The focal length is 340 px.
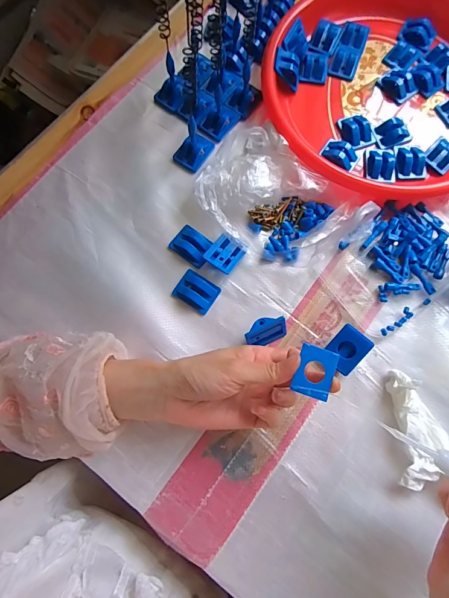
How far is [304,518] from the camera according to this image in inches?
12.96

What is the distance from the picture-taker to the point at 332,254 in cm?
37.7

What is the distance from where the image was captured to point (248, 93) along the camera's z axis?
0.413m

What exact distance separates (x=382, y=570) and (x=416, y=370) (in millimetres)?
189

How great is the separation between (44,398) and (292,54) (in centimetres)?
46.0

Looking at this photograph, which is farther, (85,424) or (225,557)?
(225,557)

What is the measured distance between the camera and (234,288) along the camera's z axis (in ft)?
1.236

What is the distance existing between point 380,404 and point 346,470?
7.4 cm

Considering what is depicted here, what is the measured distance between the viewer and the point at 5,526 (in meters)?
0.271

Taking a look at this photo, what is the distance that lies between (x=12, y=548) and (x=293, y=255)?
36.0cm

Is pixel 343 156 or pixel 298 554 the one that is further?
pixel 343 156

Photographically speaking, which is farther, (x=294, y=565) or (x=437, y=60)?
(x=437, y=60)

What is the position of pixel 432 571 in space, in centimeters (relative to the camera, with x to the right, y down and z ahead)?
(16.6, 21.8, 27.6)

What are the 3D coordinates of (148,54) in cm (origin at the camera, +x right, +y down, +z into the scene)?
(-9.8, -31.8, 44.1)

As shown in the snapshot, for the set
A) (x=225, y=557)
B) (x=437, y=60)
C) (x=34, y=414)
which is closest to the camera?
(x=34, y=414)

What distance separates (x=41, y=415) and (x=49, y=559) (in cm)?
12.1

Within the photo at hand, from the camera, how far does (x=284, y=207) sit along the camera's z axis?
39.0cm

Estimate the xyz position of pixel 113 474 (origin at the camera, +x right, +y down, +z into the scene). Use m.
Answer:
(-0.106, 0.168, 0.332)

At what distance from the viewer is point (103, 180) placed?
400 millimetres

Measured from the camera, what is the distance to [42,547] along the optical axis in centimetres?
28.6

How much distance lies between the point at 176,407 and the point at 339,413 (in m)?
0.170

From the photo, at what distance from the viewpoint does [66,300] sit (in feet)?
1.222

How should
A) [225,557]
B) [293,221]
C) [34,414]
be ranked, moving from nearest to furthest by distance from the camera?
[34,414]
[225,557]
[293,221]
